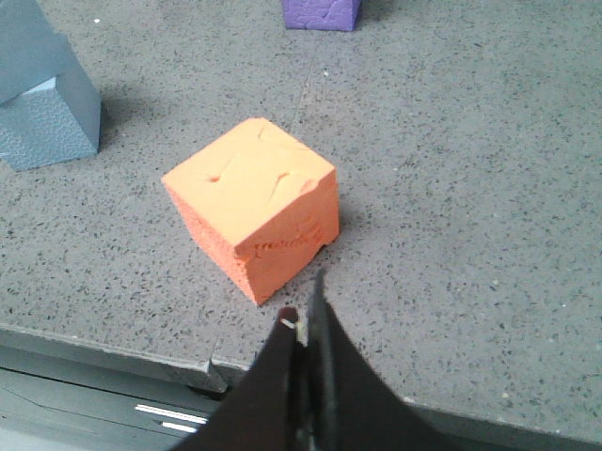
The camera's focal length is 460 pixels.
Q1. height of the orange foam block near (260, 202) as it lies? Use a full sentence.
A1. The orange foam block near (260, 202) rises 0.060 m from the countertop.

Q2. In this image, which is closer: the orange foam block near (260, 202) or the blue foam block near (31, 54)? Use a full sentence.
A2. Between the blue foam block near (31, 54) and the orange foam block near (260, 202), the nearer to the camera turns out to be the orange foam block.

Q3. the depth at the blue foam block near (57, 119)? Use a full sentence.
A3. From the viewpoint of this photo, the blue foam block near (57, 119) is 0.298 m away.

